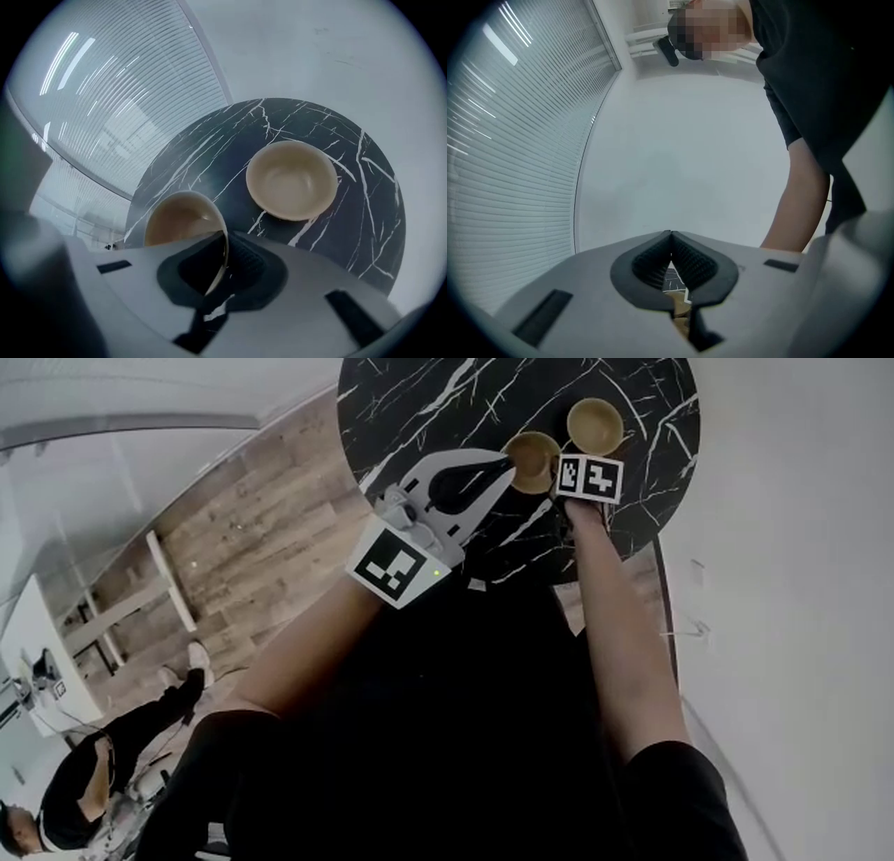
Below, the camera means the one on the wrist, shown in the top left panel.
- How much greater is the camera distance to the spot at pixel (227, 185) than to the spot at pixel (303, 240)?
- 3.9 inches
- please estimate depth for the spot at pixel (225, 173)
- 9.1 inches
- What's the distance between the spot at pixel (225, 173) and the spot at pixel (227, 185)?
- 1.2 inches
- Compared with the spot at pixel (265, 105), is the spot at pixel (191, 105) farther from the camera? Answer yes or no.
- Yes
